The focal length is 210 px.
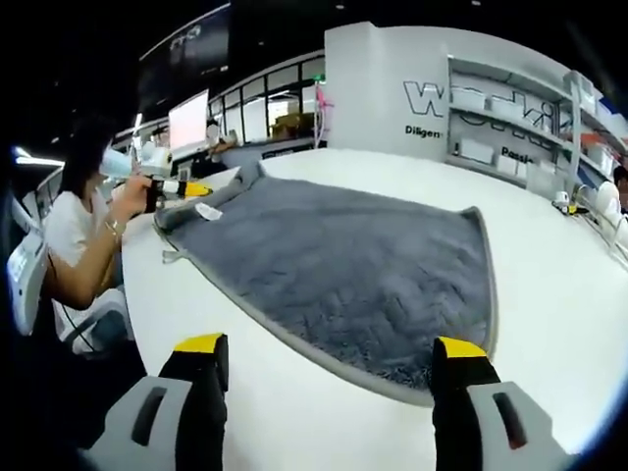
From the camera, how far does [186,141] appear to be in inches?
26.76

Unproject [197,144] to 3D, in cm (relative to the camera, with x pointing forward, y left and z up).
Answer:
(64.3, 50.2, 39.9)

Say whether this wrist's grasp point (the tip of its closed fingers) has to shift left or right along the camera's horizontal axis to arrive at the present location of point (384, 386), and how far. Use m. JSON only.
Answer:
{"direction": "right", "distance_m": 0.026}

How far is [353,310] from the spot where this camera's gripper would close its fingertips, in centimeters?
3.3

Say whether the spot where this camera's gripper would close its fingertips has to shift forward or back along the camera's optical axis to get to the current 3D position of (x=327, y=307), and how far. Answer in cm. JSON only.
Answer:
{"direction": "forward", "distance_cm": 3.5}

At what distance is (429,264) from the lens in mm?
201

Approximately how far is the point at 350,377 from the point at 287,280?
10.9cm

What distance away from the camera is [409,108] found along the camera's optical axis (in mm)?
2066

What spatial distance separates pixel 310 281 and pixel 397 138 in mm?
2772

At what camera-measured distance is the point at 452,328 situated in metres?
0.13

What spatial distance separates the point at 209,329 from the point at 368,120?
2916mm

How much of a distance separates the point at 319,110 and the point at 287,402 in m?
3.01

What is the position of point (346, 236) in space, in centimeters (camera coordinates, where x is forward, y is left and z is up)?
(25.7, -2.9, 1.0)

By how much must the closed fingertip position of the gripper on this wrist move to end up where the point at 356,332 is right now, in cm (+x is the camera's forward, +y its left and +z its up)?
(1.3, -1.3, -0.8)

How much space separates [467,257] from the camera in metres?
0.20

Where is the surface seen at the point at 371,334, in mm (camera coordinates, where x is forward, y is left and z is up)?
(138, -34, -64)

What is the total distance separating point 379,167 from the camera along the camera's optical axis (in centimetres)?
66.5

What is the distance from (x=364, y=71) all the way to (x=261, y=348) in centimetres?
311.0

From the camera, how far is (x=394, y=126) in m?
2.28

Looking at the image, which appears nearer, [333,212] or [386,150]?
[333,212]

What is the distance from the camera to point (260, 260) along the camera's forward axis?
221 mm

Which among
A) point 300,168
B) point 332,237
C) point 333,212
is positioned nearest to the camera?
point 332,237

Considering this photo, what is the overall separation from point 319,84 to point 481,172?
2.39m

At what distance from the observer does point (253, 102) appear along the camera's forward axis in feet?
13.16

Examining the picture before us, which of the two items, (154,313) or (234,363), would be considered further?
(154,313)

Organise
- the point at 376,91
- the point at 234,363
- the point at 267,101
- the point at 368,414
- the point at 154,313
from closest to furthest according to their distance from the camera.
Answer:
the point at 368,414 < the point at 234,363 < the point at 154,313 < the point at 376,91 < the point at 267,101

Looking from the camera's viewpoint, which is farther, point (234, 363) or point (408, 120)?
point (408, 120)
